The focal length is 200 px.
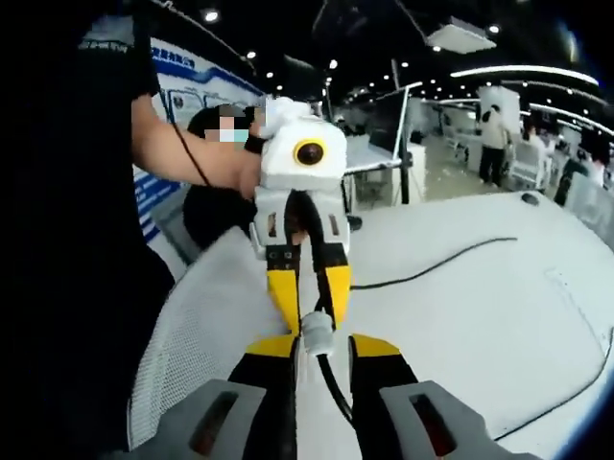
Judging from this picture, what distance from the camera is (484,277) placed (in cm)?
29.0

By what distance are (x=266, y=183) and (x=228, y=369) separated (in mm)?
239

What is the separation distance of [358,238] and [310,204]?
349 millimetres

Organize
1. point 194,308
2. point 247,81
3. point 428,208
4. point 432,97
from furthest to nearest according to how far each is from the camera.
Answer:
point 432,97, point 247,81, point 428,208, point 194,308

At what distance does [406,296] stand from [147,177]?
1.66m

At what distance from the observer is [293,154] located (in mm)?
144

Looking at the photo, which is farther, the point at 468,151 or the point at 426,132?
the point at 426,132

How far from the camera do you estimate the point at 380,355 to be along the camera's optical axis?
79mm

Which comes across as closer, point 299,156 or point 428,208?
point 299,156

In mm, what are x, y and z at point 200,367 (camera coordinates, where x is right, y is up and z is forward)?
(-141, -160, 183)

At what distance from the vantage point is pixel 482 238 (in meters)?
0.39

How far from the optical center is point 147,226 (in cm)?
107.7

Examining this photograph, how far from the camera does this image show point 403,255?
0.41m

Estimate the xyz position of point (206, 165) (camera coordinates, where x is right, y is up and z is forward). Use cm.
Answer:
(-16.6, 11.1, 26.3)

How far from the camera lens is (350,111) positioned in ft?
13.26

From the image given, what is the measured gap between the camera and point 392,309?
303 millimetres

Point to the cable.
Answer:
[333, 381]

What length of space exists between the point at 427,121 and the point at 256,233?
18.050 feet
